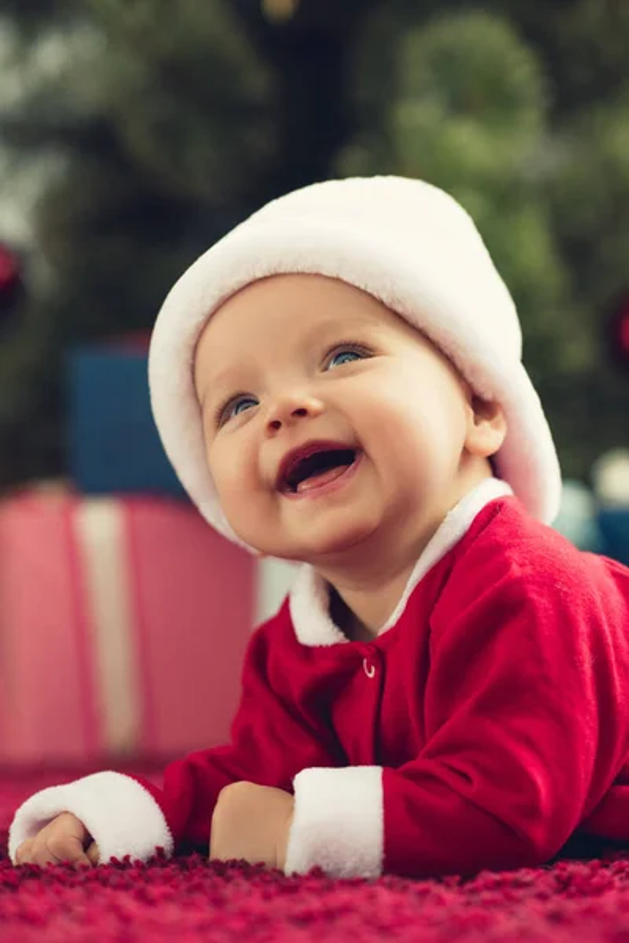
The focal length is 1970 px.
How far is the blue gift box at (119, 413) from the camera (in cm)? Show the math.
Opposite edges: (90, 346), (130, 494)
True size ≈ 10.0 cm
Size in the image = √((130 − 90)² + (494 − 346)²) = 153 px
Distance from the camera = focal length × true size / size in the image = 1970 × 10.0 / 153 = 128.8 cm
